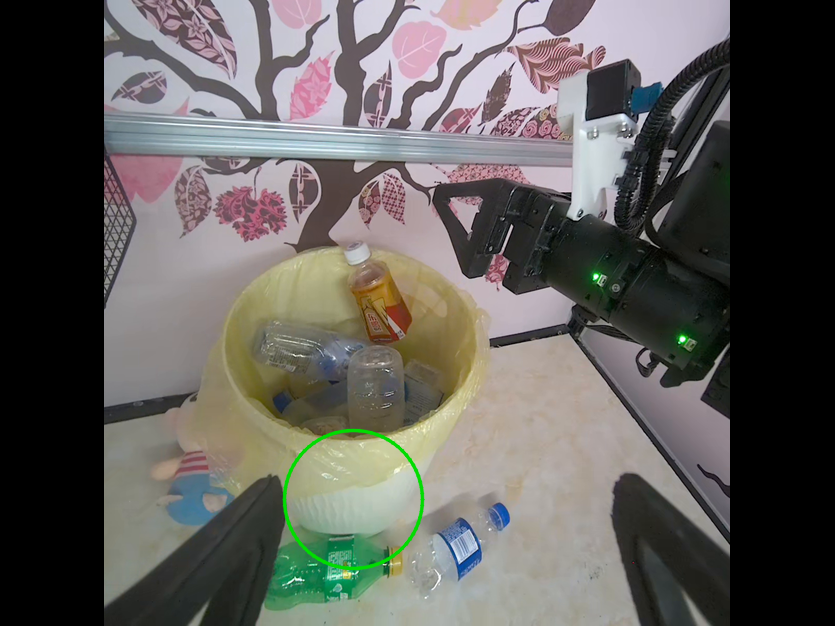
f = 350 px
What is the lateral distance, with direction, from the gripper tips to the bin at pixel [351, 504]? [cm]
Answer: Left 9.9 centimeters
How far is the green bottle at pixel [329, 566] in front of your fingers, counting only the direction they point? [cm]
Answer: 17.8 centimeters
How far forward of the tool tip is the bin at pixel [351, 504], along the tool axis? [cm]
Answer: 18.7 centimeters
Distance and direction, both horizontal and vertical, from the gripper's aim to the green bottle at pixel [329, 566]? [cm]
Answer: Left 13.5 centimeters; down 36.6 centimeters
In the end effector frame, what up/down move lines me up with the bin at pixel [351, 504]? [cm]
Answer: Down 27.1 centimeters
